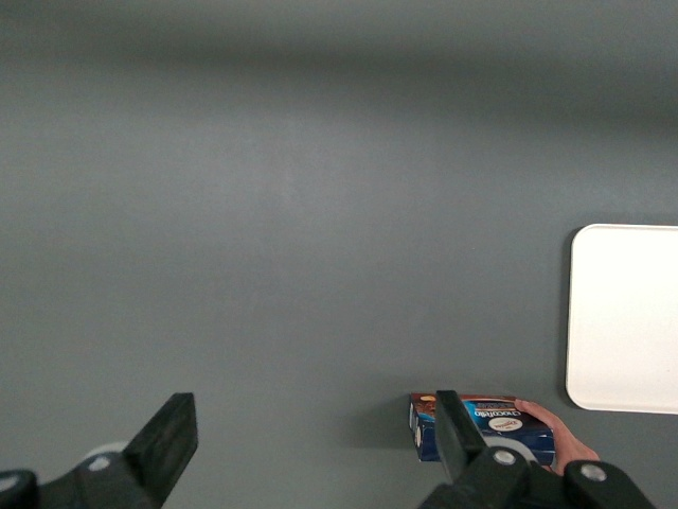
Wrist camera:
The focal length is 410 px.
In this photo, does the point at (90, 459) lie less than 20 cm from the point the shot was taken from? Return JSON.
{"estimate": true}
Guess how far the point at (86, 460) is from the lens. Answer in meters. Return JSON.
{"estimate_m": 0.106}
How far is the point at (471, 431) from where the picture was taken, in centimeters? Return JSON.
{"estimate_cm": 11.7}
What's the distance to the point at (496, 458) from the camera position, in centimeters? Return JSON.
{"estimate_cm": 10.2}
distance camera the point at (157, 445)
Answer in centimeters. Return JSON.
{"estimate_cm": 12.0}
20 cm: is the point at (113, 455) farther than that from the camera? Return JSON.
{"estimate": false}
